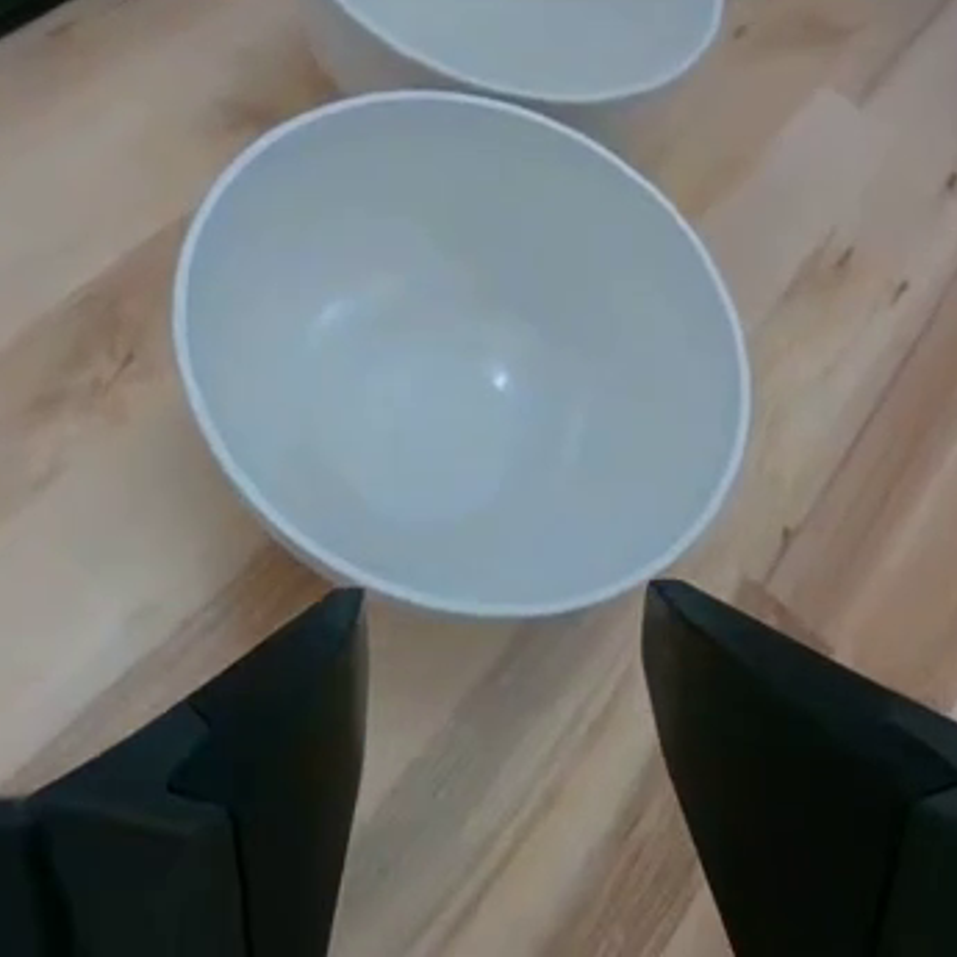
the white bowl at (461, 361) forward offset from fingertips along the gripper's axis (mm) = 190
